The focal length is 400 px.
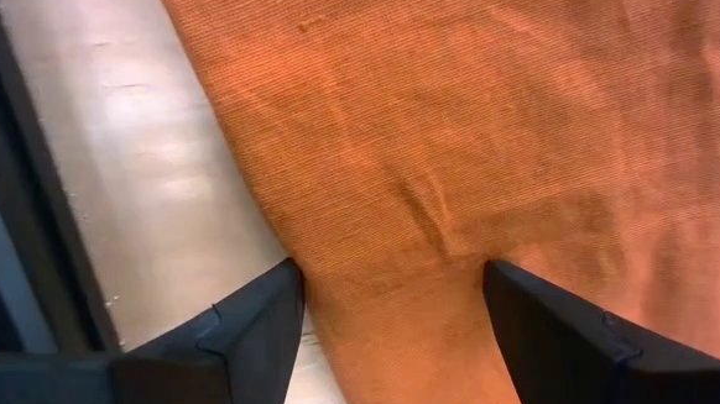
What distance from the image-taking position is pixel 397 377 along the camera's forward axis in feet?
0.342

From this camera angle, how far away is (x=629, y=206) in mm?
101

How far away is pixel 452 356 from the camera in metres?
0.106

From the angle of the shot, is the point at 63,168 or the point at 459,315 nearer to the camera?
the point at 63,168

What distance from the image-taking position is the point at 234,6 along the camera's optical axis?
7.4 cm

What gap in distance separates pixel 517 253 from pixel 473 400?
0.144 feet

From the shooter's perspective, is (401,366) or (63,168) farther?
(401,366)

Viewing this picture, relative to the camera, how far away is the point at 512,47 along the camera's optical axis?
0.086 metres

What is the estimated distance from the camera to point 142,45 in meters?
0.074

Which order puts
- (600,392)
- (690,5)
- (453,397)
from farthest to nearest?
1. (453,397)
2. (690,5)
3. (600,392)

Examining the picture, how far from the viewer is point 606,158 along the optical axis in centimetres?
9.6

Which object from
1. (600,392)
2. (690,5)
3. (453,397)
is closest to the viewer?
(600,392)

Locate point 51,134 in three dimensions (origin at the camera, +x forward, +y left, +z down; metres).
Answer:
(0.077, 0.059, -0.013)

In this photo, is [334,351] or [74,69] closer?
[74,69]

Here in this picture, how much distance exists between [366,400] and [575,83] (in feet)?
0.309

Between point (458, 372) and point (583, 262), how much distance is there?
44 mm

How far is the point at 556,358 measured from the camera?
7.5cm

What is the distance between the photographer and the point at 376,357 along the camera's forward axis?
0.102 metres

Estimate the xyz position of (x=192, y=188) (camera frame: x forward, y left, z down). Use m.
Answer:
(0.085, 0.035, -0.003)

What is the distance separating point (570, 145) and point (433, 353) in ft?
0.205

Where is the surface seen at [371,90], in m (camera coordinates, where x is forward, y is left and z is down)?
(0.085, -0.002, -0.023)

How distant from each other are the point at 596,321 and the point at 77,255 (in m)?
0.105

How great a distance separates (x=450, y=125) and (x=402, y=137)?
1.1 cm
